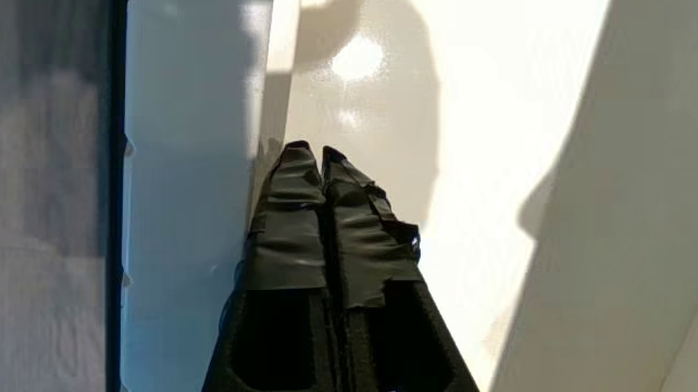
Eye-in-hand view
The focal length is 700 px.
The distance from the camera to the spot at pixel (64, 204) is 21.1 inches.
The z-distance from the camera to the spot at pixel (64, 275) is 22.0 inches.
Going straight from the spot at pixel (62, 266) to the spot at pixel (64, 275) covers 0.3 inches.
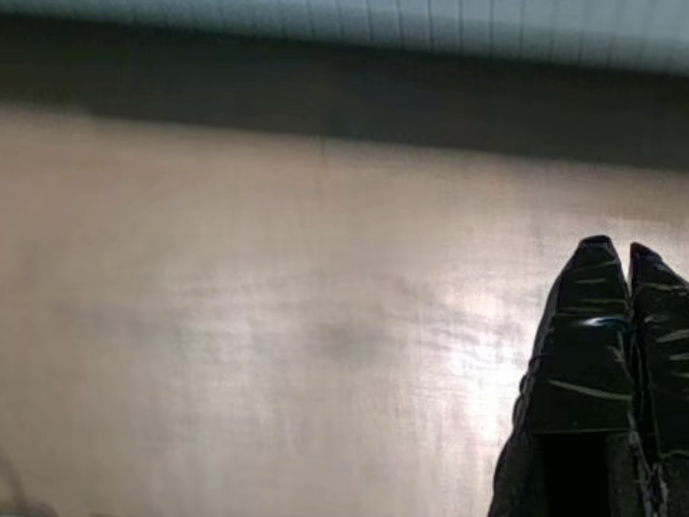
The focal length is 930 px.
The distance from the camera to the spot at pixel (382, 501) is 27.7 inches.
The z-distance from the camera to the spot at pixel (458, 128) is 31.5 inches.
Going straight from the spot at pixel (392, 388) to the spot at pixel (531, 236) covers 6.6 inches.
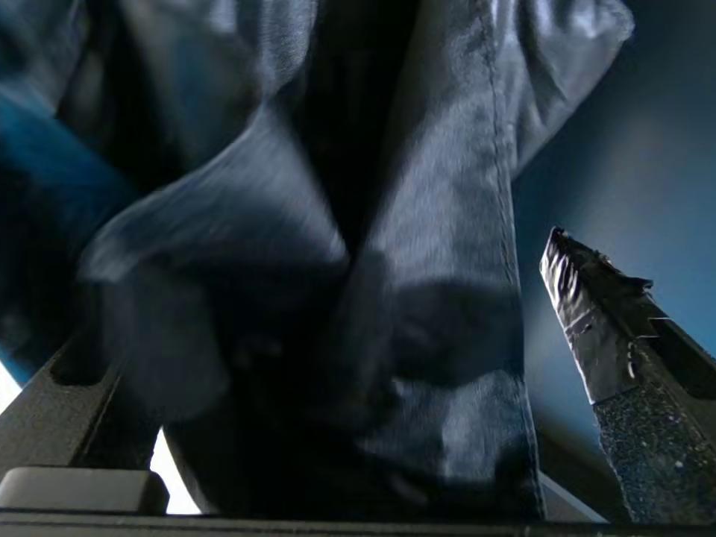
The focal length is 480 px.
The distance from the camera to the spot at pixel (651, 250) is 11.8 inches.
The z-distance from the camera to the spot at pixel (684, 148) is 10.9 inches.
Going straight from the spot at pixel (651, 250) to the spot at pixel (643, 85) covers 3.8 inches.
